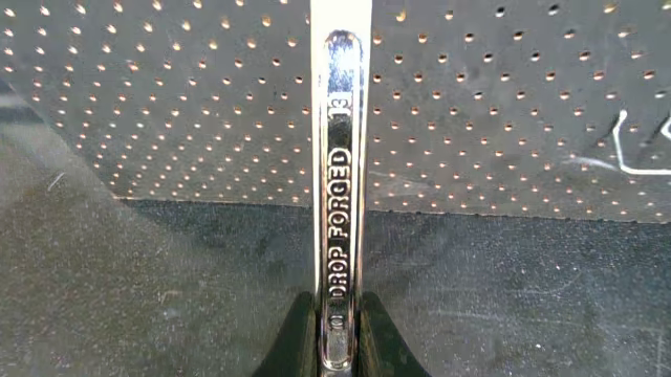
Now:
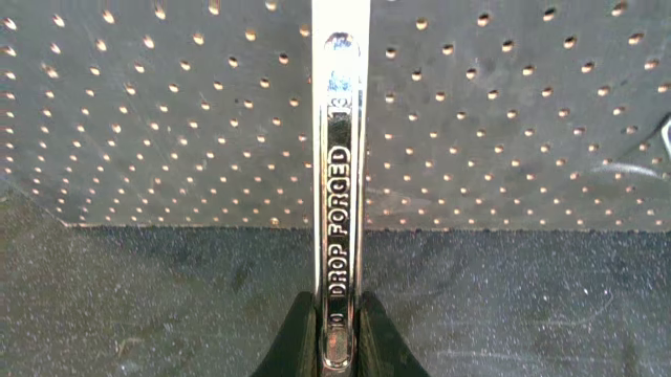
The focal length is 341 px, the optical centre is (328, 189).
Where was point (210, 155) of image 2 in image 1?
[247, 138]
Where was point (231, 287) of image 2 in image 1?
[255, 253]
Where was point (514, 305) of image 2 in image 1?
[496, 276]
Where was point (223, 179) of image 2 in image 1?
[256, 160]
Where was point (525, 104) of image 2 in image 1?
[504, 104]
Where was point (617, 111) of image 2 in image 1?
[577, 113]
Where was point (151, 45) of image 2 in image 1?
[214, 47]
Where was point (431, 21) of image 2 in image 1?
[430, 36]
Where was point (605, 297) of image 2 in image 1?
[574, 273]
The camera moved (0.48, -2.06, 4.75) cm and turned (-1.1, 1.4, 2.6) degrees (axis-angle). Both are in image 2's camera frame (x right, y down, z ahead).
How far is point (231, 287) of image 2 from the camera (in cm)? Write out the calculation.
In image 1: (255, 253)
Lens distortion: small
With the camera's turn undone = (255, 253) rotated by (1.1, -1.4, -2.6) degrees = (249, 250)
Disparity in y = 250 − 287 = -37 px
Pixels from centre = 250 − 189 = 61 px
Depth = (focal length × move down − pixels from centre × move ahead) ÷ disparity = (341 × (-2.06) − 61 × 4.75) ÷ (-37) = (-702.46 − 289.75) ÷ (-37) = -992.21 ÷ (-37) = 26.8 cm
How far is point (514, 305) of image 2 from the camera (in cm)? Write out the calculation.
In image 1: (496, 276)
Lens distortion: small
With the camera's turn undone = (496, 276) rotated by (1.1, -1.4, -2.6) degrees = (489, 261)
Disparity in y = 261 − 305 = -44 px
Pixels from centre = 261 − 189 = 72 px
Depth = (focal length × move down − pixels from centre × move ahead) ÷ disparity = (341 × (-2.06) − 72 × 4.75) ÷ (-44) = (-702.46 − 342) ÷ (-44) = -1044.46 ÷ (-44) = 23.7 cm
